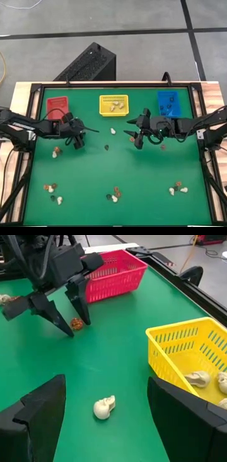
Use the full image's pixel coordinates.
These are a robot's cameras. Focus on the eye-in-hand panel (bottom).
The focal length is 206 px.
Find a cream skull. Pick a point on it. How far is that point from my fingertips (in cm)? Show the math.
Where the fingertips would meet: pixel (109, 384), depth ≈ 10.9 cm
Cream skull: pixel (105, 406), depth ≈ 24.3 cm
Forward = object depth − fingertip depth = 24.3 − 10.9 = 13.4 cm
Right of the fingertips ≈ 0.8 cm
Down from the fingertips ≈ 4.9 cm
Straight-line distance = √(forward² + right² + down²) = √(13.4² + 0.8² + 4.9²) = 14.3 cm
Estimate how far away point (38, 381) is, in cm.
29.0
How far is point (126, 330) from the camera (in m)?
0.374
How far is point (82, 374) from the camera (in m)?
0.300
